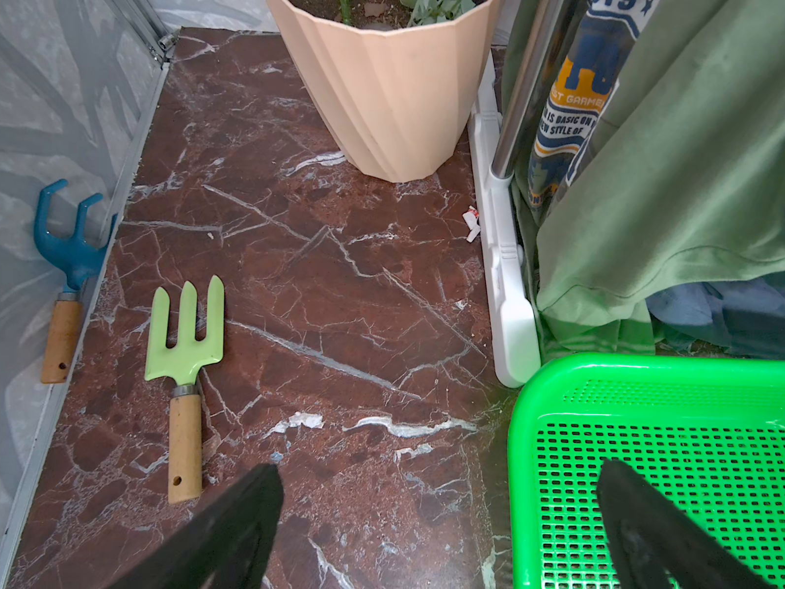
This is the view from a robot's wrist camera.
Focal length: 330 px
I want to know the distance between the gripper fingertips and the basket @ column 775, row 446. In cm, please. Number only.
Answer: 41.6
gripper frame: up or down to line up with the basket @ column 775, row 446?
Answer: down
